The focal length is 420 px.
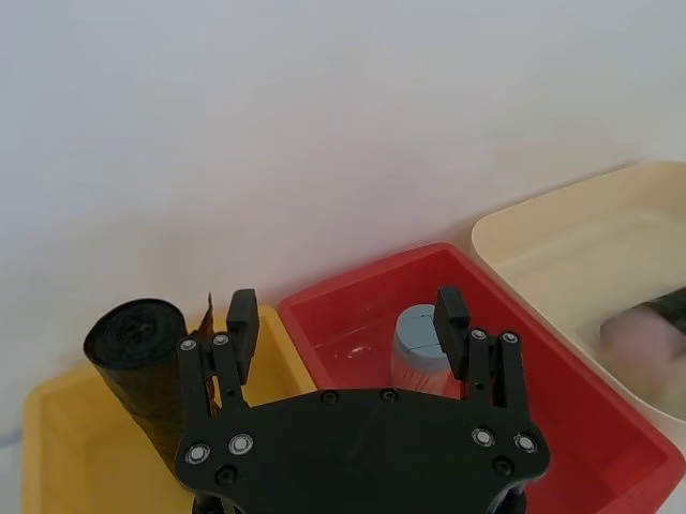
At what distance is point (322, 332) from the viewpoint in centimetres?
39.6

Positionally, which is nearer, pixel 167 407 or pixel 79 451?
pixel 167 407

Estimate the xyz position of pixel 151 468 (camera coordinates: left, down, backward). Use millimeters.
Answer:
(142, 156, -311)

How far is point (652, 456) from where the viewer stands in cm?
27.5

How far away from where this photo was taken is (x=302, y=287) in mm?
395

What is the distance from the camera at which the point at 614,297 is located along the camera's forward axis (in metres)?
0.48

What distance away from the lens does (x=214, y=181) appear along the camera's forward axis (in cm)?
29.1

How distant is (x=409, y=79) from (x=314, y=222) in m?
0.14

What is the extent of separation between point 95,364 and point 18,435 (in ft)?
0.66

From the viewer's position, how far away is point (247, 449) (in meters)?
0.10

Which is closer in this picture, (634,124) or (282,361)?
(282,361)

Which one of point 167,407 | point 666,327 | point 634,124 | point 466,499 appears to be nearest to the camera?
point 466,499

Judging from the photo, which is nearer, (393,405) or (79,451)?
(393,405)

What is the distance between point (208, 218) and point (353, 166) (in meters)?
0.12

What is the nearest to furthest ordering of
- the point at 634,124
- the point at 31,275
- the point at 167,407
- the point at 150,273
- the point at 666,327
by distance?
the point at 167,407
the point at 31,275
the point at 150,273
the point at 666,327
the point at 634,124

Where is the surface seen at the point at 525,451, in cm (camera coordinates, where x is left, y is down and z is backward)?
(-4.5, 4.8, -10.3)

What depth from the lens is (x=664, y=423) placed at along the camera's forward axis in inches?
11.06

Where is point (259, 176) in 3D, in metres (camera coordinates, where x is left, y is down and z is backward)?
(0.059, -0.060, -0.306)

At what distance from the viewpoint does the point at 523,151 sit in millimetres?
434

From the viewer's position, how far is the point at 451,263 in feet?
1.36

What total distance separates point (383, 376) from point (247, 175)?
21.5 cm

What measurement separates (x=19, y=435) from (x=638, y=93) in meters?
0.68

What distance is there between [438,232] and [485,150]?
0.09 meters
